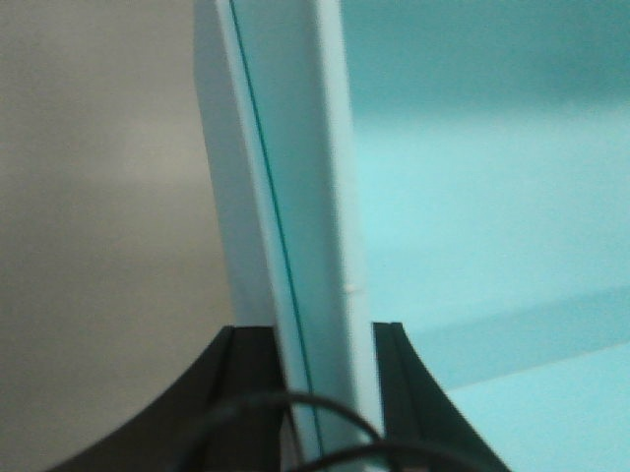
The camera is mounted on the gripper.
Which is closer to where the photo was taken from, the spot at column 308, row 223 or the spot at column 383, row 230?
spot at column 308, row 223
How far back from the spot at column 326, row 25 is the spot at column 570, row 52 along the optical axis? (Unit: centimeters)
16.6
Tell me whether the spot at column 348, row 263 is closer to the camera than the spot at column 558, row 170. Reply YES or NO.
YES
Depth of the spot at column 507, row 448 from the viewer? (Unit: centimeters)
20.7
